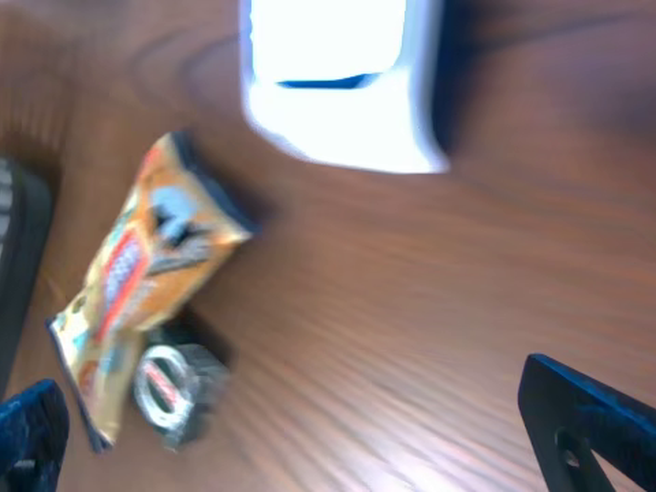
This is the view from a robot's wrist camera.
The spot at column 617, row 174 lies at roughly 194 millimetres from the camera.
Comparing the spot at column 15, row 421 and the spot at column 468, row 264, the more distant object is the spot at column 468, row 264.
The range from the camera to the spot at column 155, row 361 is 310 millimetres.
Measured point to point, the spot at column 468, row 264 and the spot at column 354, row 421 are 106 millimetres apart.
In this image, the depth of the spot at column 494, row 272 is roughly 216 millimetres.
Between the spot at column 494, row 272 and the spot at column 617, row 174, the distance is 63 millimetres.
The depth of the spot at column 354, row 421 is 248 millimetres.
